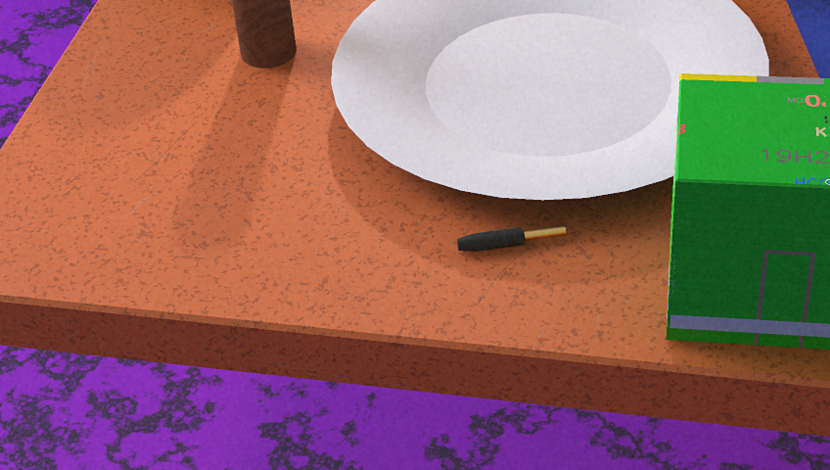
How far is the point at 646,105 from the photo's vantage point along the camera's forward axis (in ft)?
2.243

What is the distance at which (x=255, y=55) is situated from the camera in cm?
72.6

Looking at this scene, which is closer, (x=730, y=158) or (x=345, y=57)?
(x=730, y=158)

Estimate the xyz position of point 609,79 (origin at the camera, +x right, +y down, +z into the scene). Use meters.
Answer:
(0.088, -0.070, 0.700)

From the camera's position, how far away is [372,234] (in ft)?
2.086

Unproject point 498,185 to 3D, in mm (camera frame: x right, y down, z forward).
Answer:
(34, -20, 632)

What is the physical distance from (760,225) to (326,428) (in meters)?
1.083

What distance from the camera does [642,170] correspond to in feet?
2.081

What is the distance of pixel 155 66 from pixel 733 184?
12.69 inches

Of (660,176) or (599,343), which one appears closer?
(599,343)

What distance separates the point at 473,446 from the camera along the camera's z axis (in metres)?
1.547

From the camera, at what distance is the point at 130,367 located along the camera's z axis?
1.663 meters

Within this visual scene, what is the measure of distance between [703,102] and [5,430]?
47.21 inches

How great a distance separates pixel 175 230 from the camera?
25.42 inches

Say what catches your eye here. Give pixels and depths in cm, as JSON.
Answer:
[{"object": "plug", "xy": [506, 238], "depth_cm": 61.9}]

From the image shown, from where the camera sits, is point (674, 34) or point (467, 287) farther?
point (674, 34)

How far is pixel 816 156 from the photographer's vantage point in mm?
532

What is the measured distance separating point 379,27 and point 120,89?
125mm
